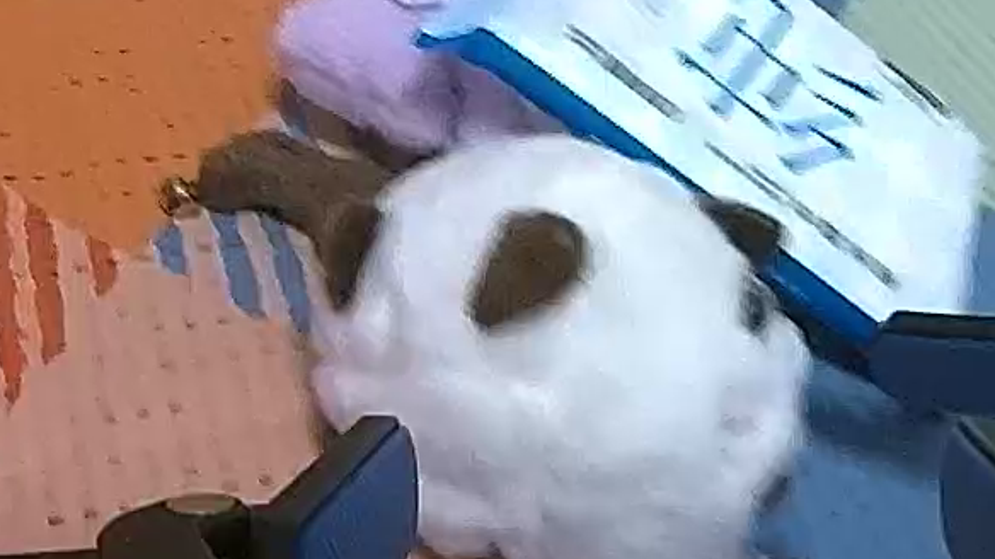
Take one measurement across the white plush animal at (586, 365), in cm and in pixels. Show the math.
Physical size ≈ 7.9 cm
Edges: (314, 364), (807, 367)
Size in the image = √((807 - 314)² + (367 - 364)²) = 493 px
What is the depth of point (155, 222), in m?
0.26
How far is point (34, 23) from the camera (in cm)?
30.1
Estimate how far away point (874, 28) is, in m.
0.37
